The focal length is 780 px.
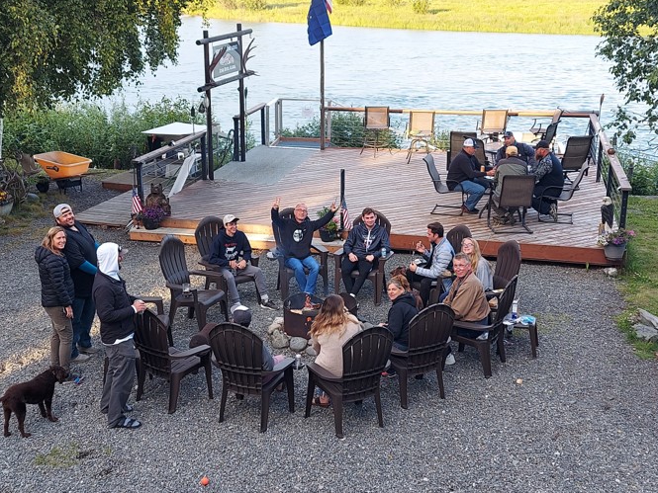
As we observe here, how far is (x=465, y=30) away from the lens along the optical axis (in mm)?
52708

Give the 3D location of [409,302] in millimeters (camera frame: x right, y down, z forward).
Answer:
(644, 453, 6251)

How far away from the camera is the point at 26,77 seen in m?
9.92

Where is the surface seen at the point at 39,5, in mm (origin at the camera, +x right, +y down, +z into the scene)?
(-3871, -3223, 10387)

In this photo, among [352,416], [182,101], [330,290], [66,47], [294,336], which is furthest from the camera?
[182,101]

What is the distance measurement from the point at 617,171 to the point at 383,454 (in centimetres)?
588

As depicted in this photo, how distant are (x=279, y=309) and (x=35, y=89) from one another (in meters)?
5.15

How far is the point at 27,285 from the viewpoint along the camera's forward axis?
9037 mm

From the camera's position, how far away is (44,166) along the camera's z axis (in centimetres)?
1285

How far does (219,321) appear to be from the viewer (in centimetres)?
794

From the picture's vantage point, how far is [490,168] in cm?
1165

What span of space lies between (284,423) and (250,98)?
26937 mm

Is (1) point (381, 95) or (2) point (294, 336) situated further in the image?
(1) point (381, 95)

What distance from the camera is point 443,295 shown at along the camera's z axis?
725 centimetres

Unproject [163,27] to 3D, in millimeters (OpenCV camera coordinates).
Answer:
(-2825, -3755, 13305)

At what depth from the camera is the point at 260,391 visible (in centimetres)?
586

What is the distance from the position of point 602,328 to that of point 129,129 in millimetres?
12521

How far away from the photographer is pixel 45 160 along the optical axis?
12.8 m

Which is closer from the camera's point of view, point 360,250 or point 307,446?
point 307,446

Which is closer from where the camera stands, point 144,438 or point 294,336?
point 144,438

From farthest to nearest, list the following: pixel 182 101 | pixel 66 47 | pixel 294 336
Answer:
pixel 182 101 → pixel 66 47 → pixel 294 336

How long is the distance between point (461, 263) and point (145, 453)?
296 cm

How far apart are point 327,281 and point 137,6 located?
6.62 m
